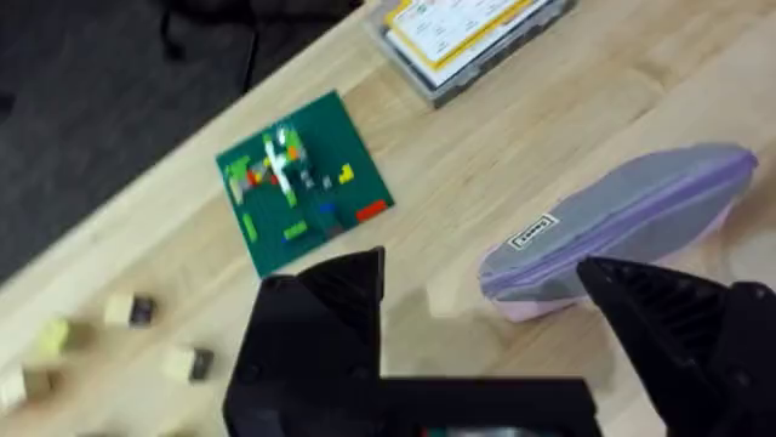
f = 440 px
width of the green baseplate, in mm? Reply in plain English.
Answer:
The width across the green baseplate works out to 161 millimetres.
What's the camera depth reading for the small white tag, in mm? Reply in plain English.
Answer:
The camera sees the small white tag at a depth of 358 millimetres.
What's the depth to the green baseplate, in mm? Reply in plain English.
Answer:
From where the picture was taken, the green baseplate is about 454 millimetres away.
